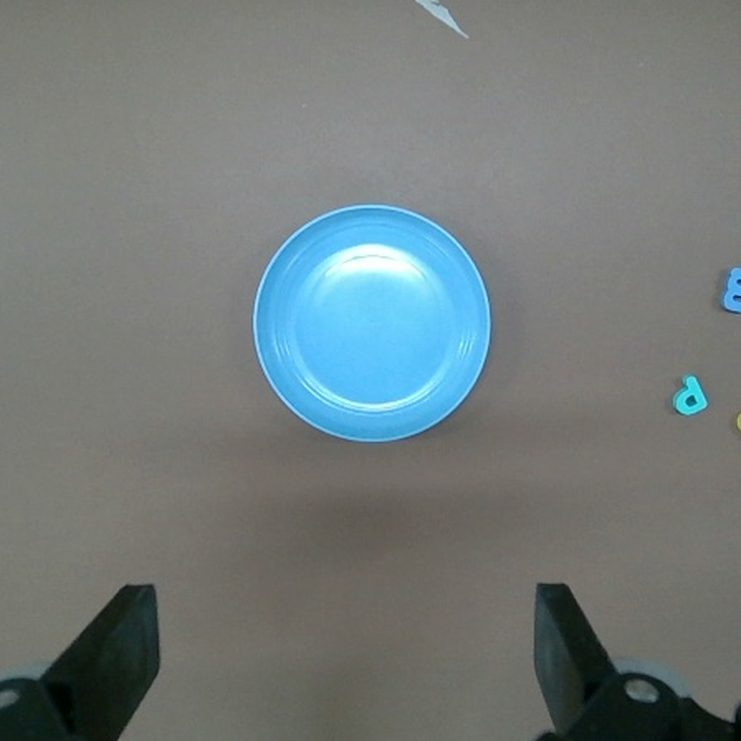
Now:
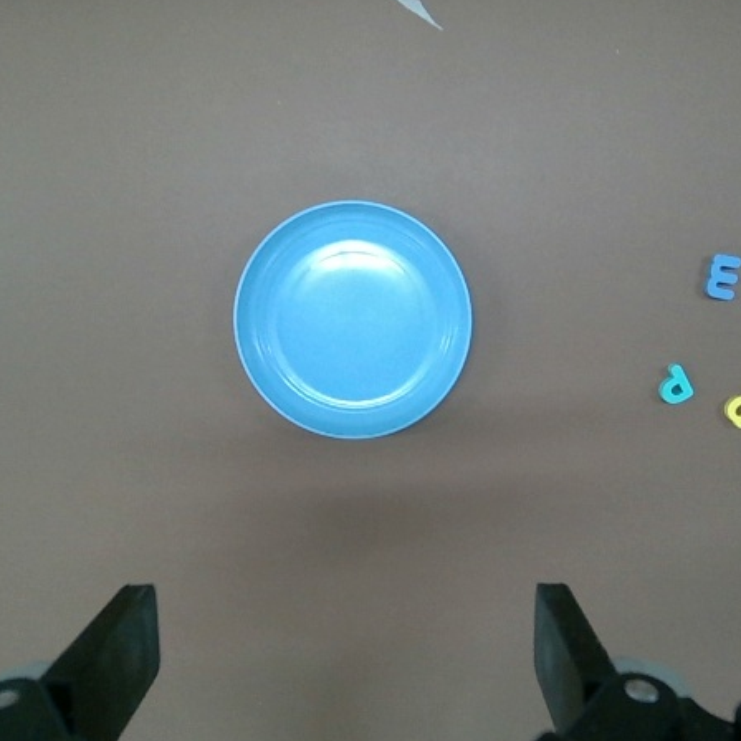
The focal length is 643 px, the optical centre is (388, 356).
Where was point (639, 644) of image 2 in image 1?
[641, 646]
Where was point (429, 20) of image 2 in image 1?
[455, 28]
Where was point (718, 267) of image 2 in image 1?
[735, 280]
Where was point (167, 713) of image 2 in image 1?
[175, 711]
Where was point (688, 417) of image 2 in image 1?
[702, 428]
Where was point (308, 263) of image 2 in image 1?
[328, 266]
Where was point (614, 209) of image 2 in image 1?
[633, 220]
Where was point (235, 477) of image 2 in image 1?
[250, 476]
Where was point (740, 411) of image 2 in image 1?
out of view
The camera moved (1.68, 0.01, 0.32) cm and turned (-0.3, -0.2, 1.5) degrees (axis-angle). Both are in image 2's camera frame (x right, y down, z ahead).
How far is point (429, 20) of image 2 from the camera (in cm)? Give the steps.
Match in image 1: (455, 28)
Lens distortion: small
Corrected for the turn = (455, 28) rotated by (0.3, 0.2, -1.5) degrees = (449, 22)
Shift in x = 449 - 429 = 20 px
Pixels from centre = 449 - 388 = 61 px
Depth = (focal length · move right - pixels from centre · move ahead) / shift = (643 · 1.68 - 61 · 0.32) / 20 = (1080.24 - 19.52) / 20 = 1060.72 / 20 = 53.0 cm
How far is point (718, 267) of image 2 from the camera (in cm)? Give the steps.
Match in image 1: (735, 280)
Lens distortion: small
Corrected for the turn = (735, 280) rotated by (0.3, 0.2, -1.5) degrees = (736, 267)
Shift in x = 736 - 718 = 18 px
Pixels from centre = 736 - 388 = 348 px
Depth = (focal length · move right - pixels from centre · move ahead) / shift = (643 · 1.68 - 348 · 0.32) / 18 = (1080.24 - 111.36) / 18 = 968.88 / 18 = 53.8 cm
